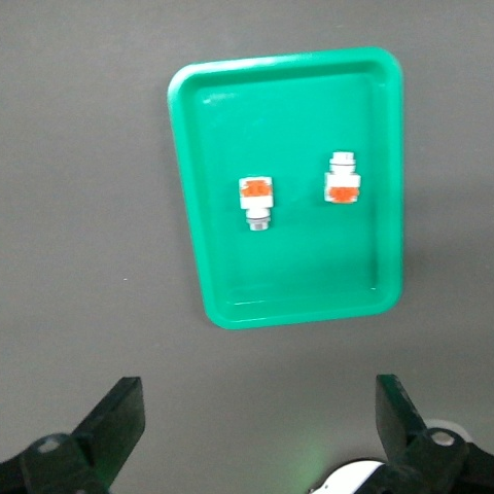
| left or right from the jaws to the green tray located at (293,277) | Right |
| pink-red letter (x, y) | Can't see any pink-red letter |
